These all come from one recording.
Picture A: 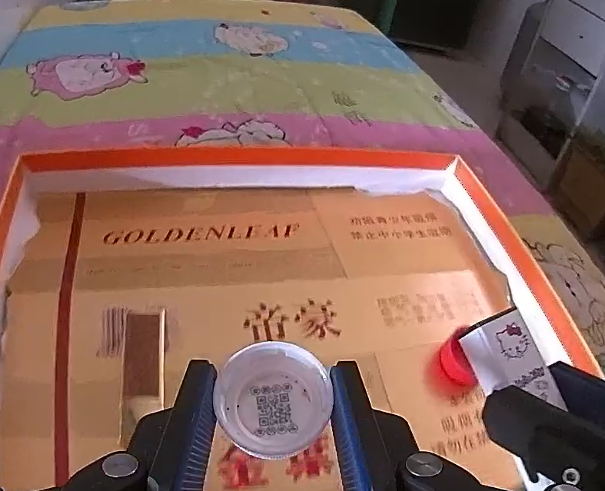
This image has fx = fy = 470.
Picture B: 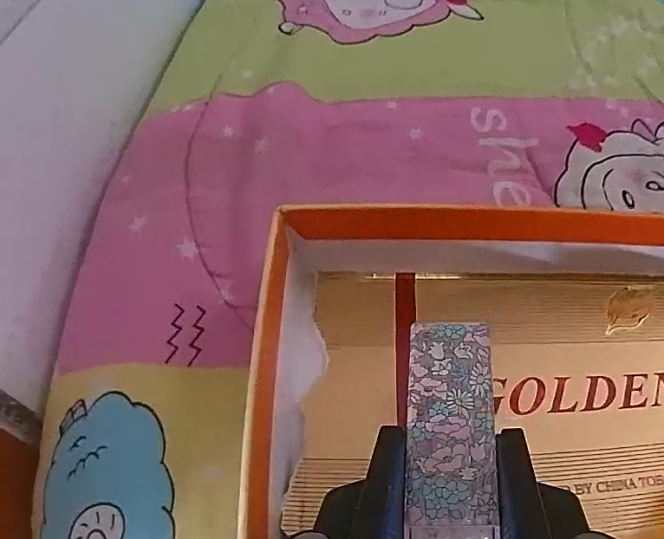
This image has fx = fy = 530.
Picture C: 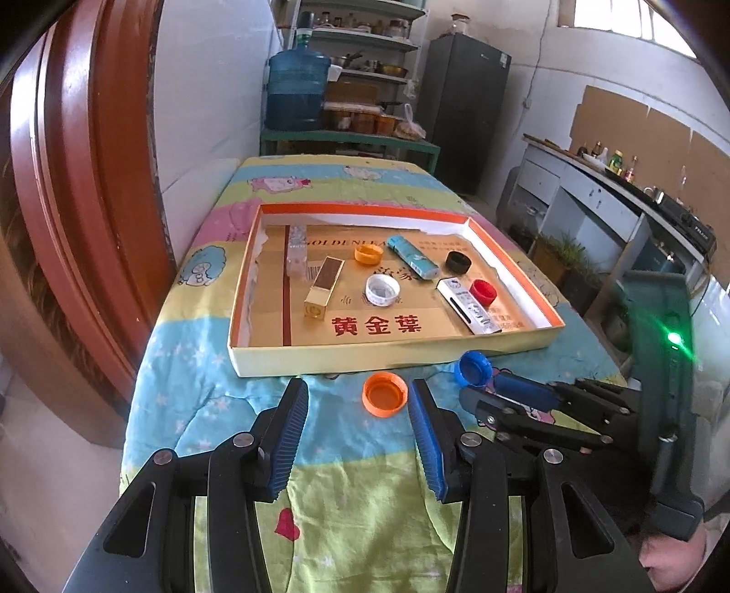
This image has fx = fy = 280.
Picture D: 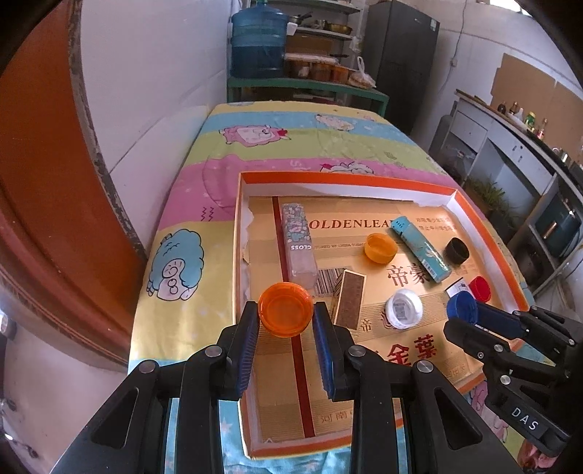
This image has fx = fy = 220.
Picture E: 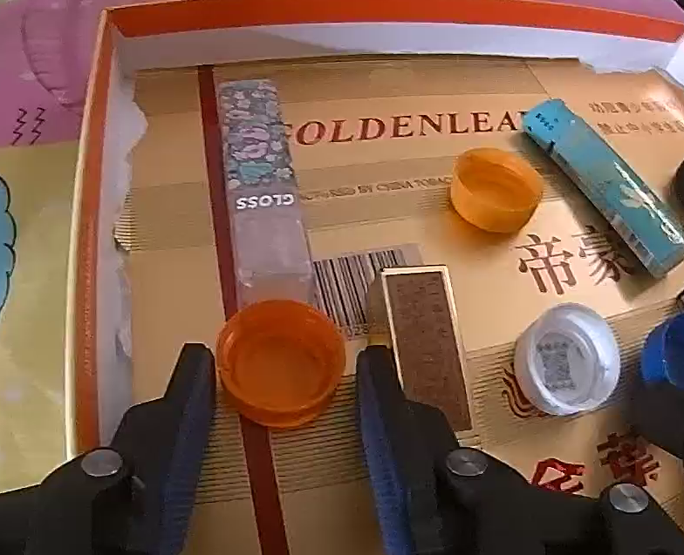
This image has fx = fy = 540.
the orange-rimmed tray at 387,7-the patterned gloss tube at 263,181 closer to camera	the patterned gloss tube
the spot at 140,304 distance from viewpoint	138 millimeters
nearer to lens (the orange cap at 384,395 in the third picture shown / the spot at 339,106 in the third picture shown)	the orange cap at 384,395 in the third picture shown
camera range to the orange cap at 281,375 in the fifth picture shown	126 millimeters
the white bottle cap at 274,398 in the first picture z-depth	120 millimeters
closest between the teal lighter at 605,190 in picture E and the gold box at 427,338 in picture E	the gold box
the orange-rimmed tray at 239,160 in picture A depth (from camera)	292 millimeters
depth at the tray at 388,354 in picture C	191 millimeters
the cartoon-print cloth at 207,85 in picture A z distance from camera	411 millimeters
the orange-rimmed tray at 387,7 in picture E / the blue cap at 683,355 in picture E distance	167 millimeters
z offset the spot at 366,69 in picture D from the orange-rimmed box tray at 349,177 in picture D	1294 millimeters
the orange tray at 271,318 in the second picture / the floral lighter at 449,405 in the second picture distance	50 millimeters
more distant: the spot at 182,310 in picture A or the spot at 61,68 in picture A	the spot at 61,68 in picture A
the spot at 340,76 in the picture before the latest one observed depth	870 millimeters
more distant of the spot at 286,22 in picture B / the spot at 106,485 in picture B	the spot at 286,22 in picture B
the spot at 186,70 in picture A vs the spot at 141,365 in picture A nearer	the spot at 141,365 in picture A
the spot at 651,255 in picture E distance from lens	161 millimeters
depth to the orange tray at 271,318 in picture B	136 millimeters
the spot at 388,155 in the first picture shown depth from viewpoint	318 millimeters
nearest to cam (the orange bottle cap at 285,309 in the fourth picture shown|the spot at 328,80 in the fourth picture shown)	the orange bottle cap at 285,309 in the fourth picture shown
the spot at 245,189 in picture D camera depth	223 millimeters
